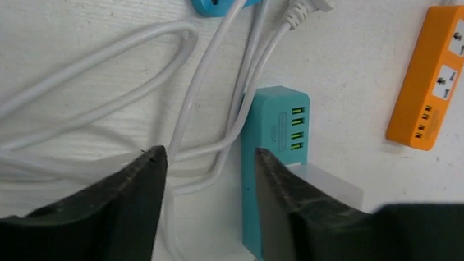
1. Suppose you stand behind the camera facing the same way. Which shoulder, left or right, is the orange power strip at column 437, row 87 closer to?
Right
2. To carry something from the orange power strip at column 437, row 87 over to the teal power strip at column 274, row 122, which direction in the camera image does the arm travel, left or right?
Left
